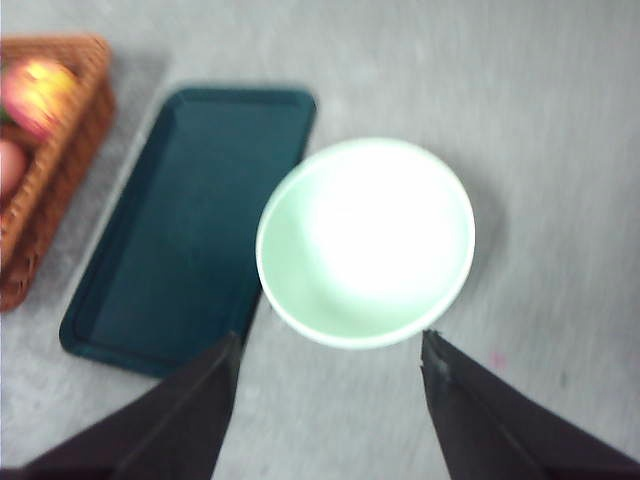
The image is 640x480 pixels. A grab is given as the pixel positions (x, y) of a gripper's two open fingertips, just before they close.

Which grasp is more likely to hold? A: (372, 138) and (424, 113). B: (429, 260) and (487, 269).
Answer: B

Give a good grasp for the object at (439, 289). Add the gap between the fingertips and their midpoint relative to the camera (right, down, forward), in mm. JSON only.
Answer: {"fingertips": [[246, 245], [333, 222]], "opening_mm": 67, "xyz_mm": [-29, -3, 328]}

